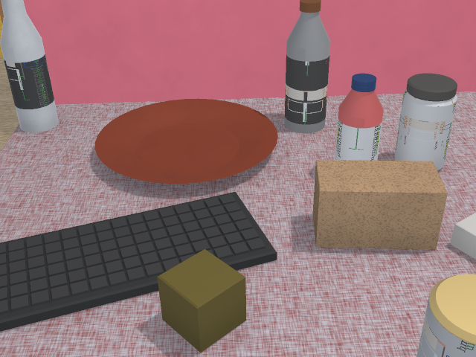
Operator: depth from camera for the spot at pixel column 79, row 98
Reply in plain English.
Robot: 108 cm from the camera.
Operator: Check the photo: how much farther is the jar located at column 426, row 118 than the keyboard located at column 121, row 256? Reply in plain English.
Robot: Depth difference is 11 cm.
Operator: the depth at the bottle located at column 307, row 71? Reply in plain English.
Robot: Its depth is about 83 cm.
Operator: The jar located at column 426, row 118 is how far from the keyboard located at column 121, row 256? Reply in plain English.
Robot: Looks like 41 cm.
Operator: Depth check: is the spot at pixel column 292, row 302 in front of the spot at pixel column 410, row 132 from the camera's point of view? (Y/N)
Robot: Y
Operator: Could you check if the spot at pixel column 371, row 351 is closer to the camera than 70 cm? (Y/N)
Robot: Y
